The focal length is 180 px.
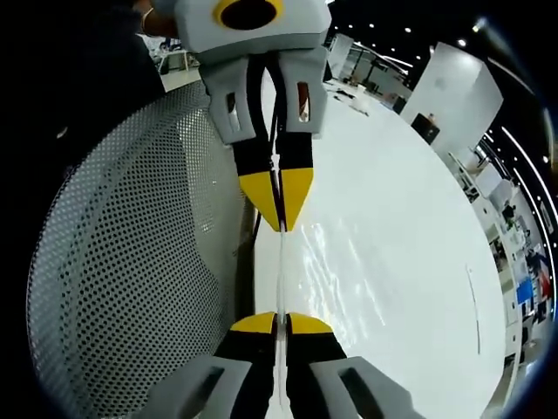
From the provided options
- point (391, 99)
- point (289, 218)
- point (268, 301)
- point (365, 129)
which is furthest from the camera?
point (391, 99)

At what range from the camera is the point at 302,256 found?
223 mm

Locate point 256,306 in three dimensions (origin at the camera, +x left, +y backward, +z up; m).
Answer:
(0.024, -0.177, -0.088)

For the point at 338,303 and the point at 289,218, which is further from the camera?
the point at 338,303

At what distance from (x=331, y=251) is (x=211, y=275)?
6.03 inches

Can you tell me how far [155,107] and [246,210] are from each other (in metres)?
0.17

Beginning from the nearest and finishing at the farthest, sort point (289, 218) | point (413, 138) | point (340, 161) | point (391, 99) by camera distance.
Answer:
point (289, 218) < point (340, 161) < point (413, 138) < point (391, 99)

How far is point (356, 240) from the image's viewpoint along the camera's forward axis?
25.7 cm

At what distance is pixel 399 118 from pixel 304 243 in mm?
1533

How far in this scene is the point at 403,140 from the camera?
673 millimetres

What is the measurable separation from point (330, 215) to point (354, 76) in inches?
236.19

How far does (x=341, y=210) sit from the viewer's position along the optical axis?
11.14 inches

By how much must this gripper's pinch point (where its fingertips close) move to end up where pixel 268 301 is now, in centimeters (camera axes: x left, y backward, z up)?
(2.4, -5.6, -2.9)

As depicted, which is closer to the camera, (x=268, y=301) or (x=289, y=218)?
(x=289, y=218)

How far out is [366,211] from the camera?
29.8 centimetres

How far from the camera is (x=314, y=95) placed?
0.09 metres

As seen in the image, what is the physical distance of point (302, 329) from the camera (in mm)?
82

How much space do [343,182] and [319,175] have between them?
5.1cm

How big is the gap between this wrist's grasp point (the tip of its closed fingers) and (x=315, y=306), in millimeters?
80

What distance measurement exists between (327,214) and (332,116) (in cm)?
44.5

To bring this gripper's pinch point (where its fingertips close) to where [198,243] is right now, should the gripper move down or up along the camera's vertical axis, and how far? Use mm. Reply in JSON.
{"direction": "up", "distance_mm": 33}

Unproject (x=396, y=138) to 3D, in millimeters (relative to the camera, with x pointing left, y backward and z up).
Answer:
(-519, -639, 374)

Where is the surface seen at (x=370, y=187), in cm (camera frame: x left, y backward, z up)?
(-18.9, -34.4, 7.3)

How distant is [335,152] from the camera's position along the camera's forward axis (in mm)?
384

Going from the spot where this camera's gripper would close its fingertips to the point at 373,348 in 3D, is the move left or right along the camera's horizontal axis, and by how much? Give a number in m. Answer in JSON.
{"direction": "right", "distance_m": 0.107}

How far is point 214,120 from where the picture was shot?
10.2 cm

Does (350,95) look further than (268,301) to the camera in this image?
Yes
